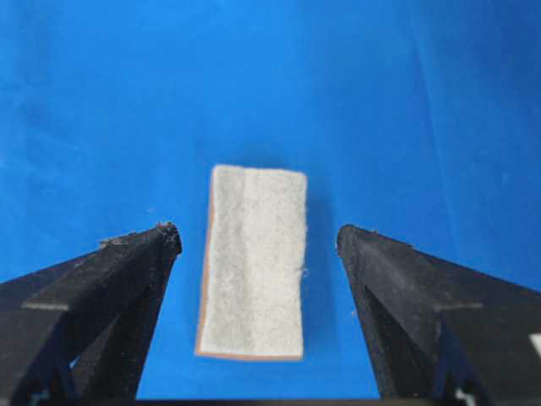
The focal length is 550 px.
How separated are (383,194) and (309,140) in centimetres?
6.0

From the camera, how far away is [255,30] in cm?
38.6

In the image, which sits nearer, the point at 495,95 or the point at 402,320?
the point at 402,320

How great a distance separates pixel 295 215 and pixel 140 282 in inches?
8.25

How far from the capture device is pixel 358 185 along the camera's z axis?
1.180 feet

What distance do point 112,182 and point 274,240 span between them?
0.11 meters

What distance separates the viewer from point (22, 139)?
34.2 centimetres

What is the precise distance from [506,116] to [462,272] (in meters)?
0.33

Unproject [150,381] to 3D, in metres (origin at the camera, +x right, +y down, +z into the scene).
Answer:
(-0.065, 0.095, 0.308)

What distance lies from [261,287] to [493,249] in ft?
0.52

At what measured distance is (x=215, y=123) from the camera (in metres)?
0.36

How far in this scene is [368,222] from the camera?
35.2 cm

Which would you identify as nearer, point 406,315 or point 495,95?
point 406,315

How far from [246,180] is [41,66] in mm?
158

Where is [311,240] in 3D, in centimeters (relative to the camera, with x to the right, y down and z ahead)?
(2.8, 1.9, 34.4)

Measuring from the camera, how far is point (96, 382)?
11.2 cm

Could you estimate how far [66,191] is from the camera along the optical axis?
0.34 m

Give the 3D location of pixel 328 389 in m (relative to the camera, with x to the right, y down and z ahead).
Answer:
(0.035, 0.103, 0.317)

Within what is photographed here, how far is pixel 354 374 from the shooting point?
0.32 metres

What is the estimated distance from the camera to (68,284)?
9.2 centimetres

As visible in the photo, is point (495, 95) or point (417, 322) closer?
point (417, 322)
